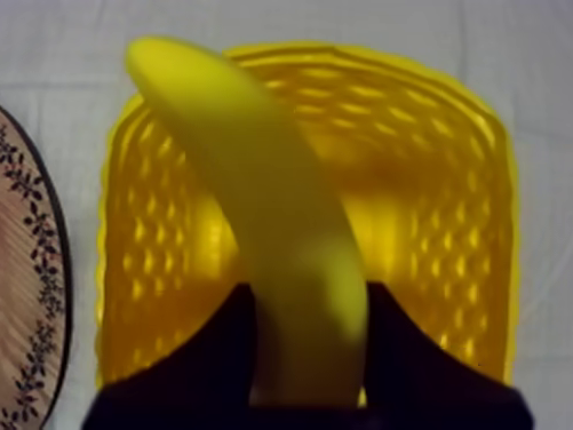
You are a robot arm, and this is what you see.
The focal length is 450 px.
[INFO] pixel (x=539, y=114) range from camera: 30 cm
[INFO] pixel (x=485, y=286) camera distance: 20 cm
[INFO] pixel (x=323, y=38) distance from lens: 29 cm
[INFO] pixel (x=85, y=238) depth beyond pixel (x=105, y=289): 10 cm
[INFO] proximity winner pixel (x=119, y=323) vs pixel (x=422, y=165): pixel (x=119, y=323)
